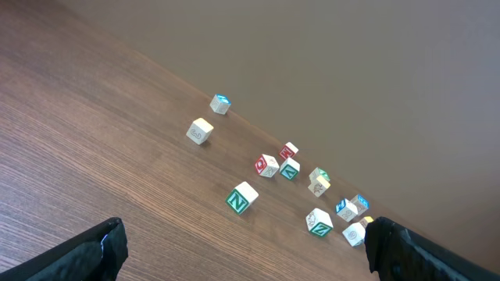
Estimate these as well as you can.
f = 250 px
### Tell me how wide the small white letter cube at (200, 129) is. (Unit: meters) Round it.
0.03m

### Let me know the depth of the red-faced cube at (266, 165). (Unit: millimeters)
Looks like 457mm.

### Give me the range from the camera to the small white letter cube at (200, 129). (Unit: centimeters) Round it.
Roughly 42cm from the viewpoint.

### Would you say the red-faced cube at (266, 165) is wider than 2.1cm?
Yes.

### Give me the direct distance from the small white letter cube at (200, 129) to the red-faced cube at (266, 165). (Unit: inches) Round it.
Just about 5in.

